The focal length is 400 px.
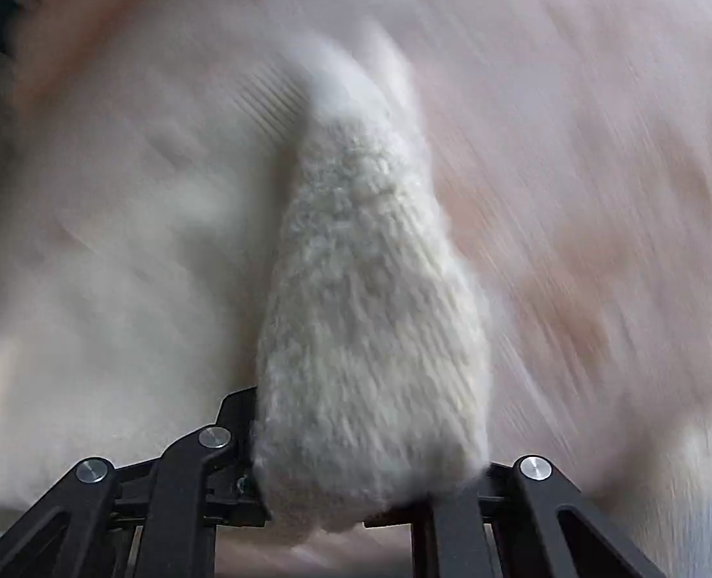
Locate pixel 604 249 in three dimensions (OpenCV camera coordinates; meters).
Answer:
(0.089, -0.012, 0.124)

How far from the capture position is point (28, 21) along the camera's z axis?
76.3cm

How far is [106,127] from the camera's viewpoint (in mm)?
405

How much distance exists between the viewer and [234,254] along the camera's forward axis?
19.9 cm

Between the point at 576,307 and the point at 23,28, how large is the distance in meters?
1.59

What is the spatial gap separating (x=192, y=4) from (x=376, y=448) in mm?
601

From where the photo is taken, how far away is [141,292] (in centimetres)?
23.0

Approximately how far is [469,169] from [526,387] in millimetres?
89

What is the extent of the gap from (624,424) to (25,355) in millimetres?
477

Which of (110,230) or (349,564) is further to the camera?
(110,230)

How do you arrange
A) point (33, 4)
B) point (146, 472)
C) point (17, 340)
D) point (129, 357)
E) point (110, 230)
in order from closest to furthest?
point (146, 472) → point (129, 357) → point (110, 230) → point (17, 340) → point (33, 4)

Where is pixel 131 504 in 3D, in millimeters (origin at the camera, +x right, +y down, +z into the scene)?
(-41, 43, 61)

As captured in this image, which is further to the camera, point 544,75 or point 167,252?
point 167,252

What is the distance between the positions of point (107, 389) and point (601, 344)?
0.26 metres

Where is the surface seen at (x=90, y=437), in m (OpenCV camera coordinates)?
(-0.172, 0.103, 0.213)

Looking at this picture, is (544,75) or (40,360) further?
(40,360)

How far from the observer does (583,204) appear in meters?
0.13

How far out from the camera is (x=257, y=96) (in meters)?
0.25

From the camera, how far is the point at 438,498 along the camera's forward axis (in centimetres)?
6.5

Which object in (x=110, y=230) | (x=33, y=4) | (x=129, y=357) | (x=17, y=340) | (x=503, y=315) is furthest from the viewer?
(x=33, y=4)

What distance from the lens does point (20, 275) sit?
0.41 m

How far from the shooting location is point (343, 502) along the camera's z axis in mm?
66

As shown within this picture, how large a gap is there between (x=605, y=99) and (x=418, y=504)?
0.555ft
